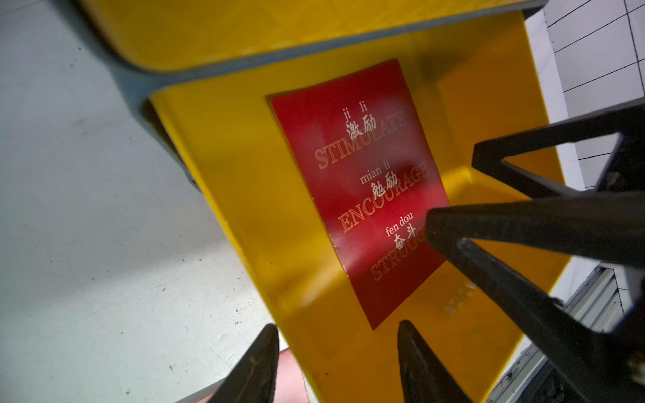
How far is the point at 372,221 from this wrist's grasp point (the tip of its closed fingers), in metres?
0.069

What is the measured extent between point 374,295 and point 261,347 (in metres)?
0.086

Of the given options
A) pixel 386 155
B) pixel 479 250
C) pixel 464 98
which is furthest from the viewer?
pixel 464 98

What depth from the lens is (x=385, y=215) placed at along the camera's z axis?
151 mm

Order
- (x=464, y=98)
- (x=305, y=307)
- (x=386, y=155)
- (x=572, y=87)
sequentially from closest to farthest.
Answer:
(x=305, y=307) < (x=386, y=155) < (x=464, y=98) < (x=572, y=87)

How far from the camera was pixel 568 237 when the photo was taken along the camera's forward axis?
6.2 cm

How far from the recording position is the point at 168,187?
0.531 feet

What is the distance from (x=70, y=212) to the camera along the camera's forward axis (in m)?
0.140

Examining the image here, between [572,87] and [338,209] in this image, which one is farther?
[572,87]

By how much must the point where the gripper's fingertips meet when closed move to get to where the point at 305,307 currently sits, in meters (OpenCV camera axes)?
(-0.015, 0.004, 0.030)

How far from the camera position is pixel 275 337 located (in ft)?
0.299

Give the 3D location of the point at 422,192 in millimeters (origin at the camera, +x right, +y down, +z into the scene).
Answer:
(66, -7, 168)

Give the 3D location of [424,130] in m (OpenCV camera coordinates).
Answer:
(0.069, -0.051, 0.172)

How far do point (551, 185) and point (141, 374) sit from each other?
27.7 cm

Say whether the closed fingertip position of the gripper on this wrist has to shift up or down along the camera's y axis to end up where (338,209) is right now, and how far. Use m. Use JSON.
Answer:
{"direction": "up", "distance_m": 0.046}

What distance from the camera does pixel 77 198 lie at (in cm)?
14.2

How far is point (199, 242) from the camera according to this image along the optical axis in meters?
0.168

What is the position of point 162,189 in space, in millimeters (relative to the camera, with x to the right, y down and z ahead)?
(-122, -9, 160)

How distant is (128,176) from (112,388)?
0.126 meters

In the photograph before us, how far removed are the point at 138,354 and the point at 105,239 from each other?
0.242 feet

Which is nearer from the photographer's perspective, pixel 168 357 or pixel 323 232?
pixel 323 232

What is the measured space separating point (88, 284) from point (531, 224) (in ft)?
0.750

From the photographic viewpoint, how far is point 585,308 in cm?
41.9

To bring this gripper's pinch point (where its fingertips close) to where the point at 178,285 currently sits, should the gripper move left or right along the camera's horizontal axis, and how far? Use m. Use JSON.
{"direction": "left", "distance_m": 0.111}

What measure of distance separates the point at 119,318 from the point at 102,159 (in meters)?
0.098

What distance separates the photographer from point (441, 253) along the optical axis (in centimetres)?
9.6

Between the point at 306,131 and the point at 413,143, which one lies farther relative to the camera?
the point at 413,143
